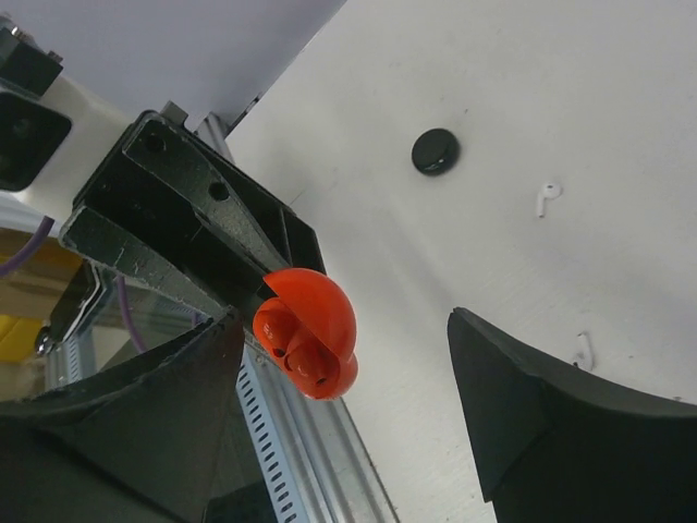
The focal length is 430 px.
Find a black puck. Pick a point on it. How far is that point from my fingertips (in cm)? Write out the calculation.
Where the fingertips would meet: at (346, 314), depth ≈ 14.9 cm
Black puck: at (437, 147), depth ≈ 41.6 cm
Ahead = object depth - fingertip depth = 41.6 - 14.9 = 26.7 cm
Right of the fingertips ≈ 8.7 cm
Down from the fingertips ≈ -13.2 cm
Straight-line distance = sqrt(ahead^2 + right^2 + down^2) = sqrt(26.7^2 + 8.7^2 + (-13.2)^2) = 31.0 cm
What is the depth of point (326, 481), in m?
0.413
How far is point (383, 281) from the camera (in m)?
0.433
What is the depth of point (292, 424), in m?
0.454
